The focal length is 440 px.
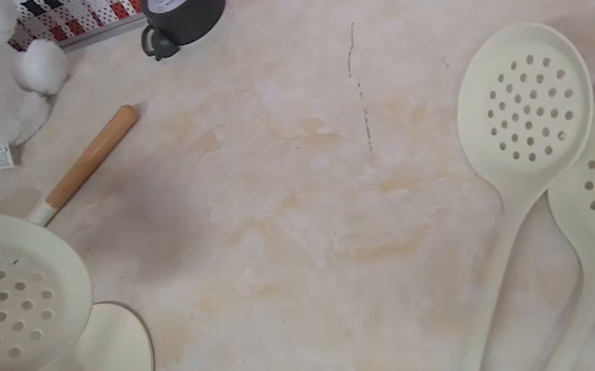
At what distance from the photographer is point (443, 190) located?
1.083 feet

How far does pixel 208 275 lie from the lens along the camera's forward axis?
387 millimetres

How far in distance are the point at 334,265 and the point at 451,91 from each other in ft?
0.554

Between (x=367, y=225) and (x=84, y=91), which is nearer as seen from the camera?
(x=367, y=225)

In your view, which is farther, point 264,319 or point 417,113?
point 417,113

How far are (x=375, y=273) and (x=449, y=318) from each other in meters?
0.062

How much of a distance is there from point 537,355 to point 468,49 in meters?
0.244

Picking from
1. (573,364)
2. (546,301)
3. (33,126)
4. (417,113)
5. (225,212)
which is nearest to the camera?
(573,364)

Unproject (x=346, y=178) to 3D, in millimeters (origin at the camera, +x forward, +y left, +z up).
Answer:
(372, -44, 5)

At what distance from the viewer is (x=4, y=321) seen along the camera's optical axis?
26.8 cm

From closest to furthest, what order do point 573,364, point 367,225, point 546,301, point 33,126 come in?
point 573,364
point 546,301
point 367,225
point 33,126

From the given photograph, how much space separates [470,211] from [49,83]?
0.529m

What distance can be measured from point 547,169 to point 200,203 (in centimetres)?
29.6

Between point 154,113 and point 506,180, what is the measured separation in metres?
0.378

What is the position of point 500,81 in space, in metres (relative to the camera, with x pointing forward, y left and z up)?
(0.313, -0.150, 0.071)

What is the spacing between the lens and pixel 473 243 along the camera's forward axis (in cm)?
30.2

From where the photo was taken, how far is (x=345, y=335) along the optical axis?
312mm

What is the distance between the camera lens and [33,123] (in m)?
0.583

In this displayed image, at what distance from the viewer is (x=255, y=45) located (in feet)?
1.637

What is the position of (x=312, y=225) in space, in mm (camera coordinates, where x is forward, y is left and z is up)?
(366, -15, -31)

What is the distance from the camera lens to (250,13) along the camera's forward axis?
52.7 centimetres

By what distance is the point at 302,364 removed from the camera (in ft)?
1.039

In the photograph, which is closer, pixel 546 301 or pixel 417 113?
pixel 546 301
